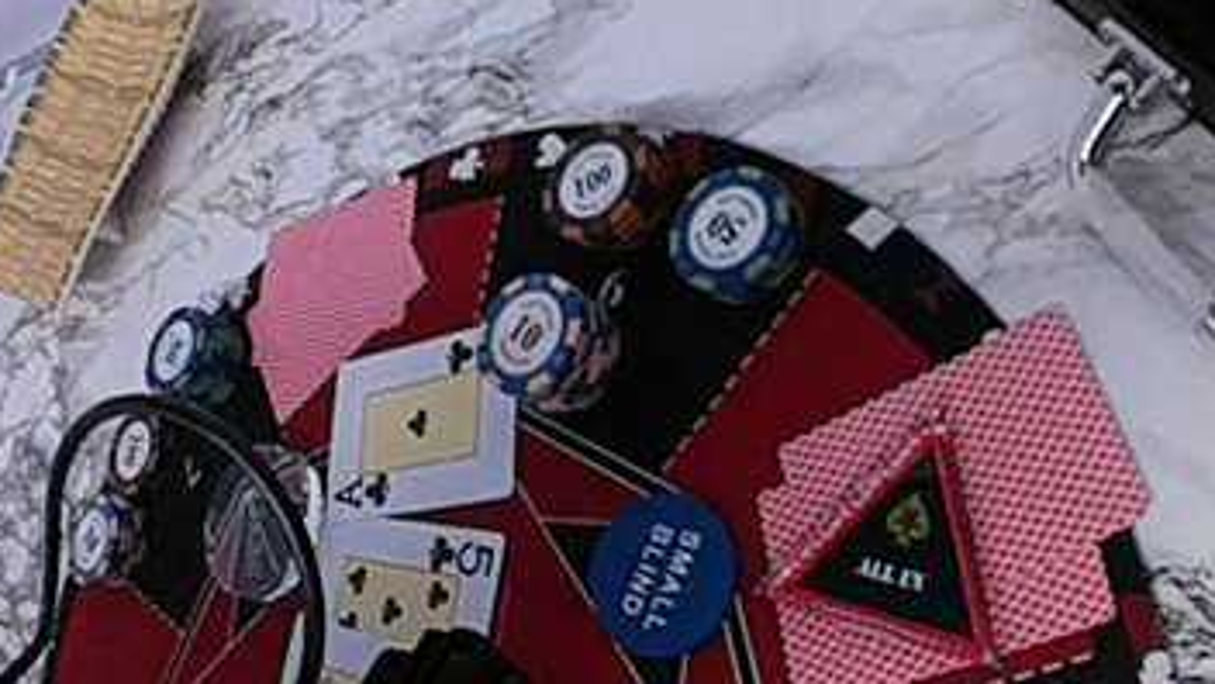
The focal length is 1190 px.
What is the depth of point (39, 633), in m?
0.46
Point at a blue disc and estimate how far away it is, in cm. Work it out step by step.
Position in the image: (667, 564)
Endpoints: (664, 495), (664, 658)
Size in pixels = 658 - 495 = 163 px
True size ≈ 4.7 cm
Depth = focal length * true size / size in pixels = 1190 * 4.7 / 163 = 34.3 cm
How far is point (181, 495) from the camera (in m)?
0.46
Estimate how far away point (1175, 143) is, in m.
0.31
